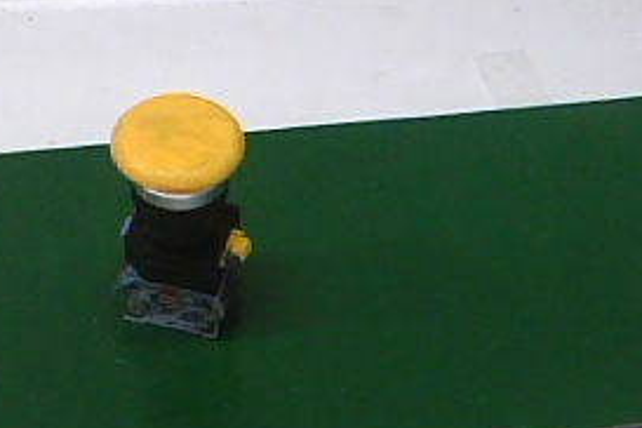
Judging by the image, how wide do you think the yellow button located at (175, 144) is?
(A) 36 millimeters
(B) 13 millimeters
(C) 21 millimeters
(A)
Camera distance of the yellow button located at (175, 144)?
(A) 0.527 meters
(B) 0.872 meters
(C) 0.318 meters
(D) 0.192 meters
(C)
